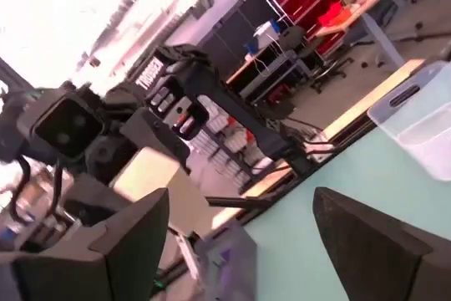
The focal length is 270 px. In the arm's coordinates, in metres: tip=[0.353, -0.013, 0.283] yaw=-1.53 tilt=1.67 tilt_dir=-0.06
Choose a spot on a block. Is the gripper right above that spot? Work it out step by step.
Block: at (150, 179)
Spot straight below the gripper: below the image
Gap right in the image ≈ -0.041 m
Gap up in the image ≈ 0.051 m
Image right, in the arm's axes = (cos(yaw), sin(yaw)) = (cos(-1.53), sin(-1.53)) = (0.041, -0.999)
Image up, in the arm's axes = (-sin(yaw), cos(yaw)) = (0.999, 0.041)
Move = gap right × image right + gap up × image up = -0.041 × (0.041, -0.999) + 0.051 × (0.999, 0.041) = (0.049, 0.043) m
Target = tip + move = (0.353, -0.013) + (0.049, 0.043) = (0.402, 0.030) m
Distance to move = √(0.049² + 0.043²) = 0.065 m
Lined up (within 0.02 m)? 0.065 ≥ 0.02, so no
